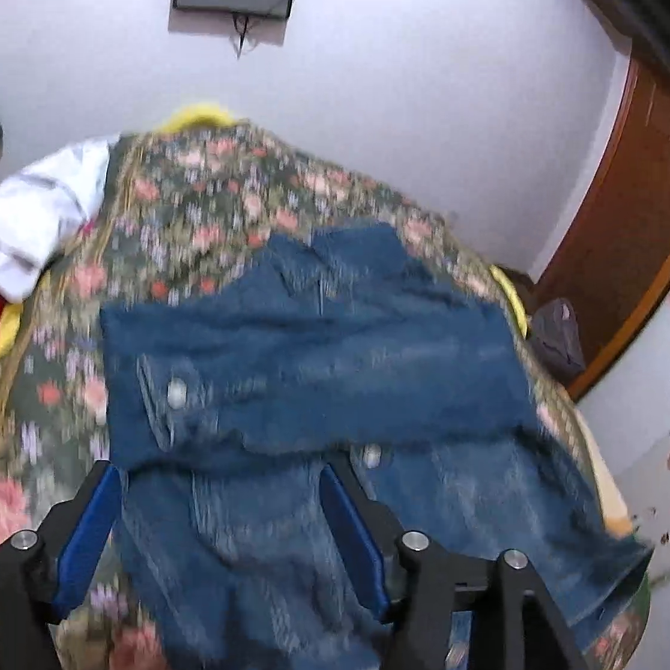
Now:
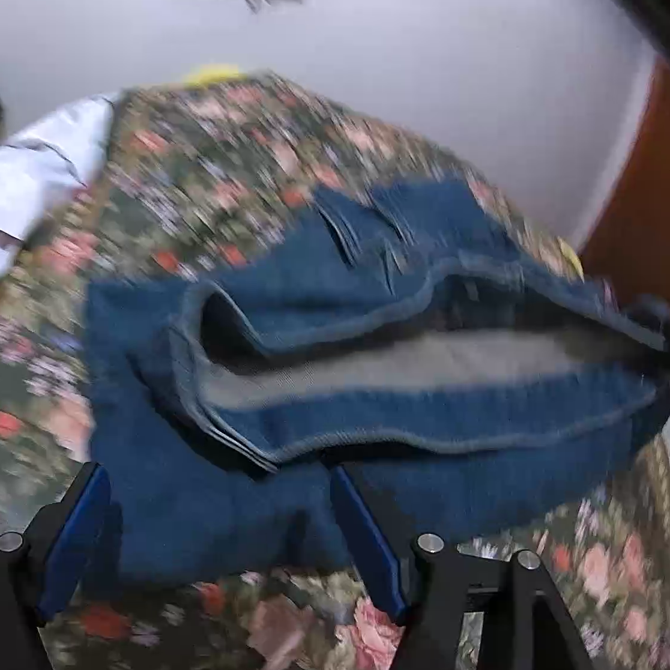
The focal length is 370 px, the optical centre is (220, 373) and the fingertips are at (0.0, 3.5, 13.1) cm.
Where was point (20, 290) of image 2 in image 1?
[48, 306]
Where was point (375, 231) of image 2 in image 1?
[312, 268]
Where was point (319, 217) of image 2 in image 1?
[269, 259]
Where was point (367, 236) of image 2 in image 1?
[305, 272]
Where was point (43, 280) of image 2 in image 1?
[65, 299]
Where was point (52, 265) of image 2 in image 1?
[71, 288]
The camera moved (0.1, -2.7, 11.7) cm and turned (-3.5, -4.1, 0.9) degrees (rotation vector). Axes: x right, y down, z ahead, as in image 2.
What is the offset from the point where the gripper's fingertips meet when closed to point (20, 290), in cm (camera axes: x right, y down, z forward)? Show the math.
In image 1: (48, 306)
Lens distortion: too large to triangulate
Depth ≈ 26.0 cm
Right of the camera ≈ -16.0 cm
Down from the camera ≈ -6.6 cm
From the fingertips = (right, down, depth) − fingertips = (-16.0, -6.6, 26.0) − (0.0, 3.5, 13.1) = (-16.0, -10.1, 12.9) cm
Between the fingers? no
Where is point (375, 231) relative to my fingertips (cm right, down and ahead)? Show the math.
In image 1: (312, 268)
Lens distortion: too large to triangulate
Depth ≈ 28.3 cm
Right of the camera ≈ 13.4 cm
Down from the camera ≈ -12.3 cm
From the fingertips = (right, down, depth) − fingertips = (13.4, -12.3, 28.3) − (0.0, 3.5, 13.1) = (13.4, -15.8, 15.2) cm
Between the fingers? no
